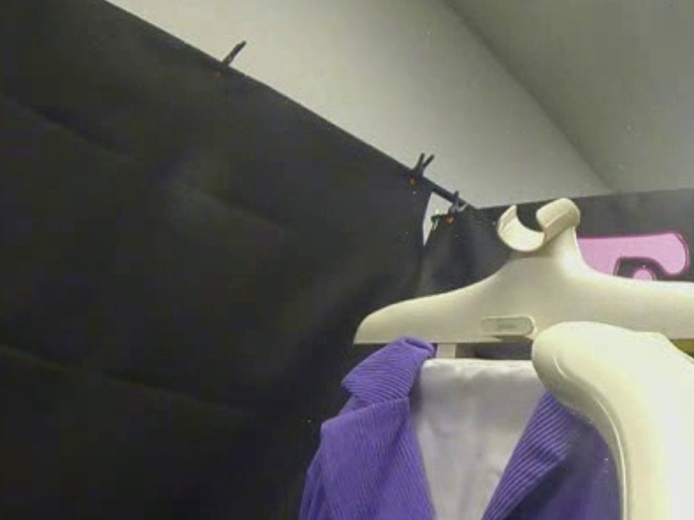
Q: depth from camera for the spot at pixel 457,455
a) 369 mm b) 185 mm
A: a) 369 mm
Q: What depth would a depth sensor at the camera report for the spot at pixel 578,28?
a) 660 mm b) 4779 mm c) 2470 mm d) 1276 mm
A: c) 2470 mm
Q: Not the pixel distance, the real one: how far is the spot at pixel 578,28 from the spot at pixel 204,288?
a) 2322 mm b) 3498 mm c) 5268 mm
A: a) 2322 mm
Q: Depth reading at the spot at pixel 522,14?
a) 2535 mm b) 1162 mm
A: a) 2535 mm
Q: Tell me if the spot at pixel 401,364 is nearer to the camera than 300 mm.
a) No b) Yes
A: a) No
